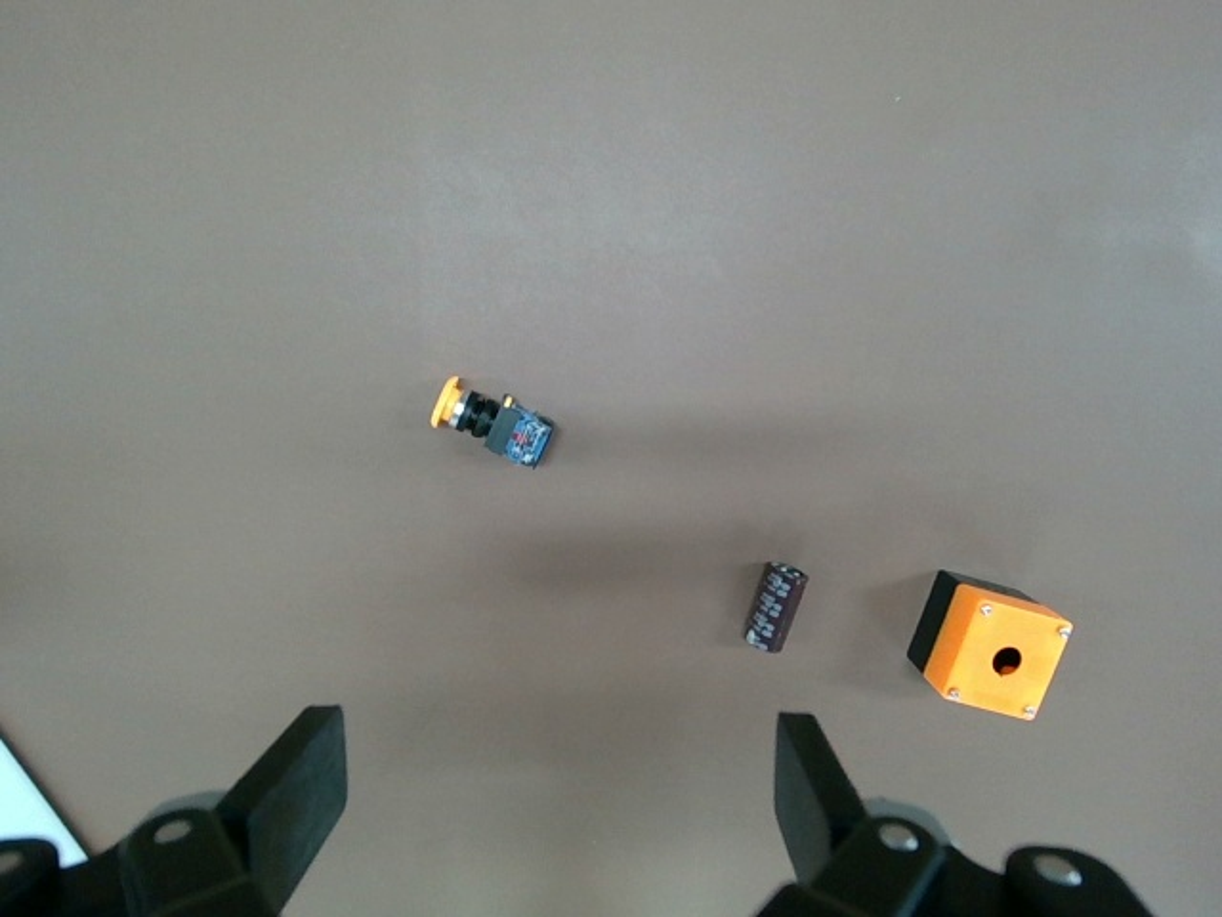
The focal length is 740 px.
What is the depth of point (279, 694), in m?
0.569
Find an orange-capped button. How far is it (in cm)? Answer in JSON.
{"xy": [489, 426], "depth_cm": 51.0}
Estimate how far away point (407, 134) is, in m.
0.493
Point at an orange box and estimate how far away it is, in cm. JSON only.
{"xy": [990, 644], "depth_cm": 51.1}
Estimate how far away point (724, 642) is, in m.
0.570
